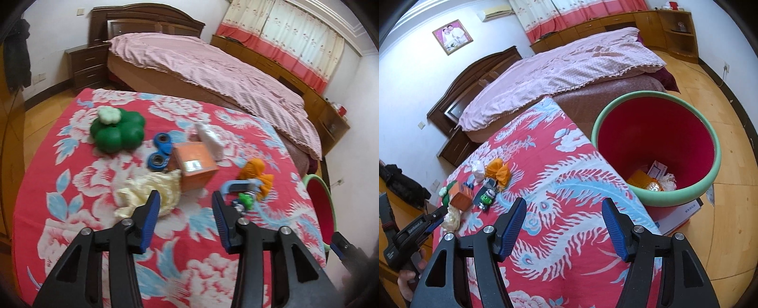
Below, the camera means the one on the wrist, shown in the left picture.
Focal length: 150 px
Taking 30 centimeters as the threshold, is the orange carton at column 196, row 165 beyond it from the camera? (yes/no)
no

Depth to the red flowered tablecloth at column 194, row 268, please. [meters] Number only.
0.128

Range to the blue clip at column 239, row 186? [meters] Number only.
0.197

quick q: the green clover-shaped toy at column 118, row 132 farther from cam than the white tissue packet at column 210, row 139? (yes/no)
no

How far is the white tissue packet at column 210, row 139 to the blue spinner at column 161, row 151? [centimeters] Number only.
7.8

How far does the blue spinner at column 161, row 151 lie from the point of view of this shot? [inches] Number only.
8.4

